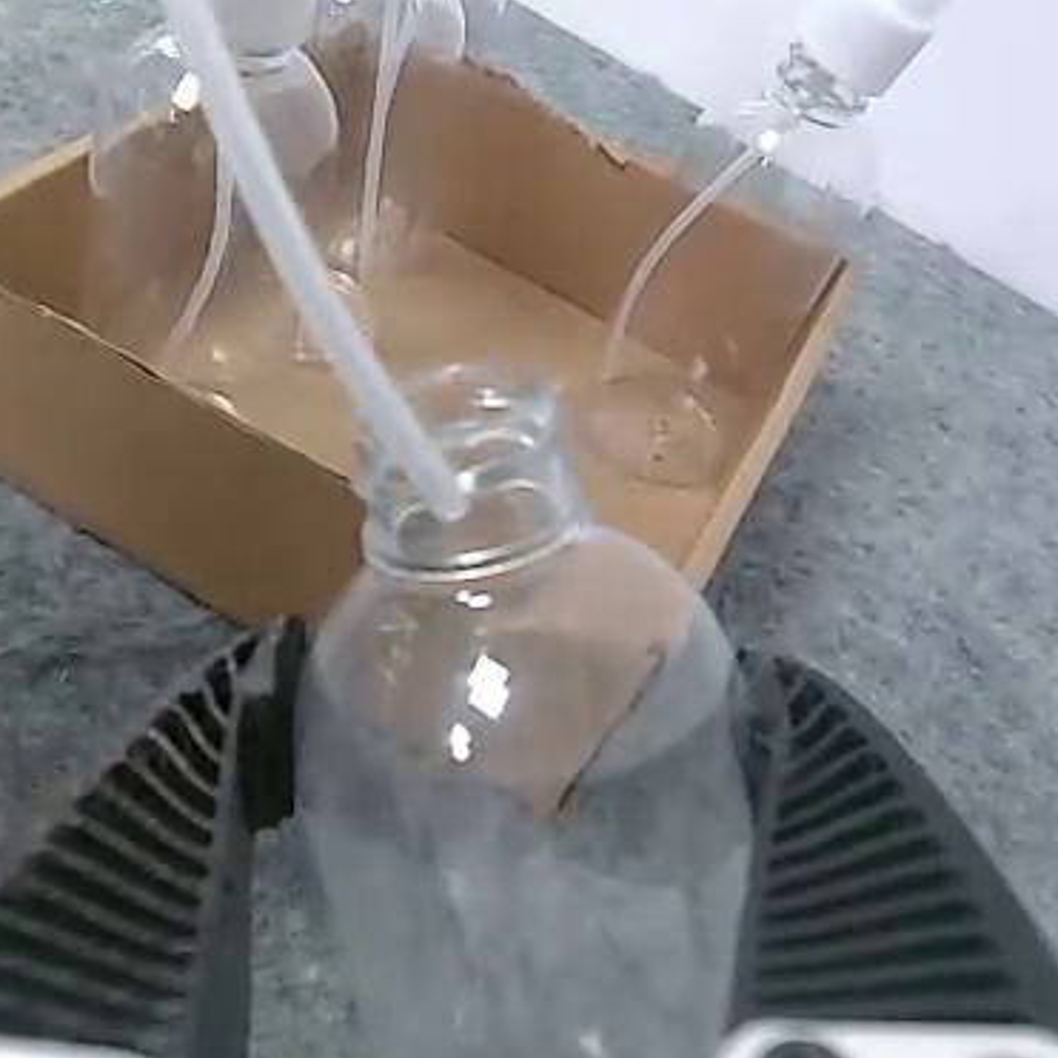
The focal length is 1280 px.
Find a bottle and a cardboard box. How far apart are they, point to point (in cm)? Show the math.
Bottle: pixel (523, 794), depth ≈ 12.0 cm
Cardboard box: pixel (41, 386), depth ≈ 23.6 cm
Offset across the image ≈ 9.6 cm
Depth offset = 23.6 - 12.0 = 11.6 cm
Distance = √(offset across the image² + depth offset²) = √(9.6² + 11.6²) = 15.1 cm
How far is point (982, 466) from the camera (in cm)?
36.2
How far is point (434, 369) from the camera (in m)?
0.322
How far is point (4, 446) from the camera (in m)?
0.251
